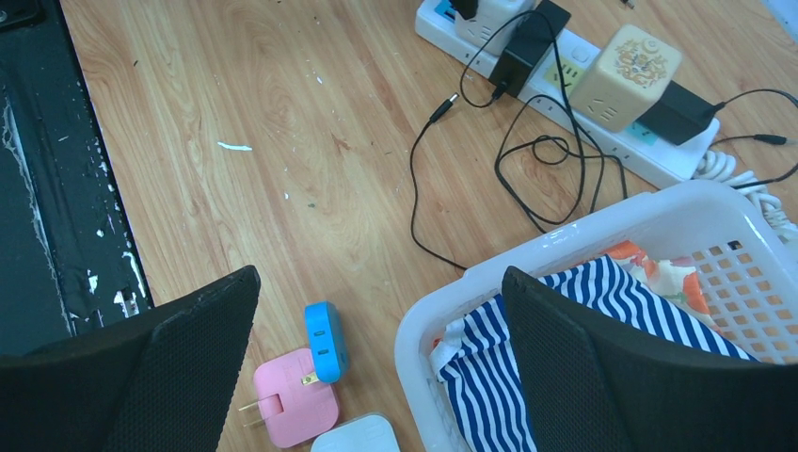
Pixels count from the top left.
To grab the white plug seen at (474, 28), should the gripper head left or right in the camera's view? right
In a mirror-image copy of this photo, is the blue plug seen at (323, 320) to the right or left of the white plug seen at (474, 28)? right
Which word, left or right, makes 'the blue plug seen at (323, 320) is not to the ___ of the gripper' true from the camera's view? right
